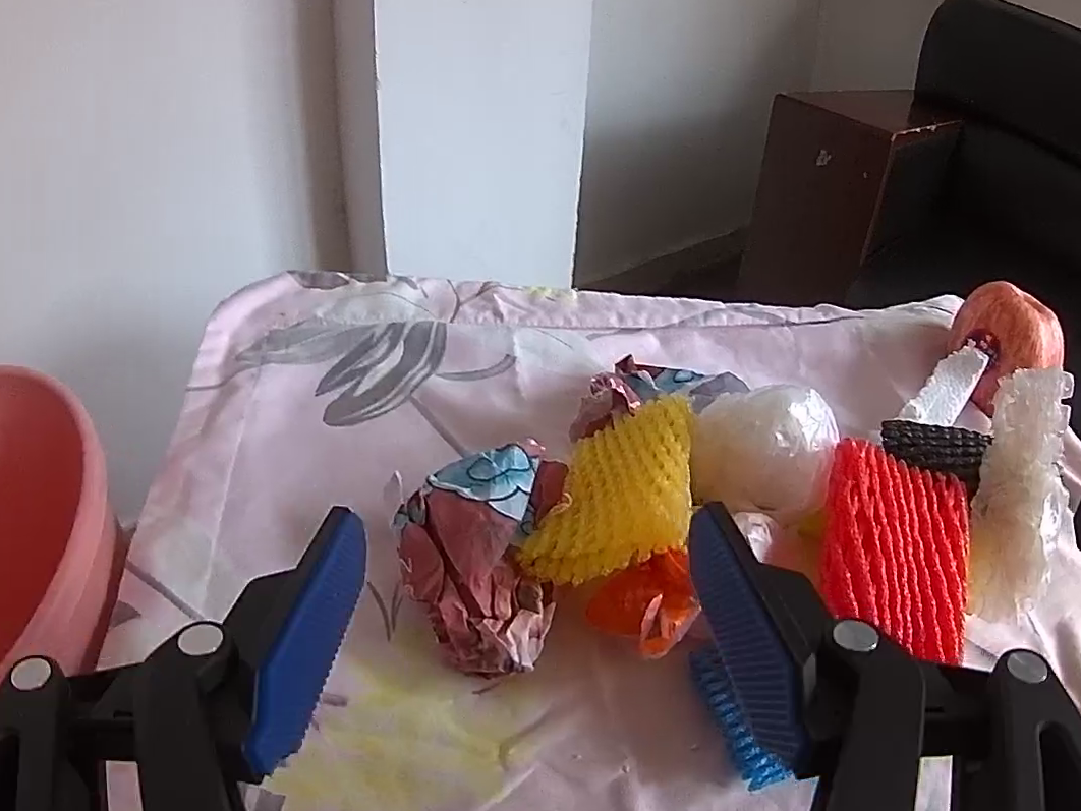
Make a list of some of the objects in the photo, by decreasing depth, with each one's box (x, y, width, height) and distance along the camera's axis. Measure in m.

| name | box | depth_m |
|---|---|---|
| crumpled patterned paper | [569, 355, 180, 87] | 0.259 |
| crumpled patterned paper | [395, 441, 171, 236] | 0.199 |
| yellow foam net | [519, 395, 173, 189] | 0.194 |
| clear bubble wrap | [969, 368, 104, 253] | 0.181 |
| orange plastic wrapper | [585, 548, 115, 110] | 0.175 |

